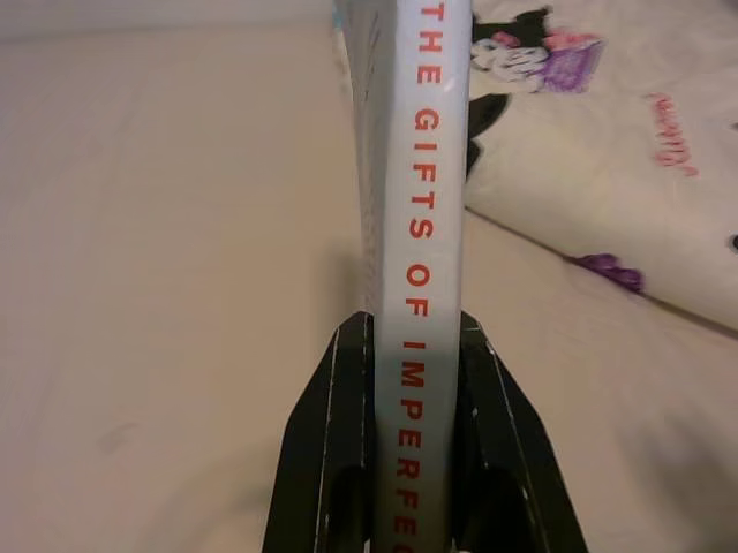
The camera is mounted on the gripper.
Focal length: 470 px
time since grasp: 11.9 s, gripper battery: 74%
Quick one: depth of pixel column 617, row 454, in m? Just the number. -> 0.406
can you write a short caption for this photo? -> a black gripper holds a book with red lettering on its spine above a pale sheet.
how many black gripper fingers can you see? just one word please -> two
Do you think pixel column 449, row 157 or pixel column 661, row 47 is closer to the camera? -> pixel column 449, row 157
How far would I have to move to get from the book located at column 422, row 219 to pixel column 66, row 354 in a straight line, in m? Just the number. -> 0.439
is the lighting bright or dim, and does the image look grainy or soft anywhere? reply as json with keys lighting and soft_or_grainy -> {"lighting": "dim", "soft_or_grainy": true}
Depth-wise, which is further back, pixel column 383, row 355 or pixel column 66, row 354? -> pixel column 66, row 354
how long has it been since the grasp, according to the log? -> it's been 11.9 s since the grasp.
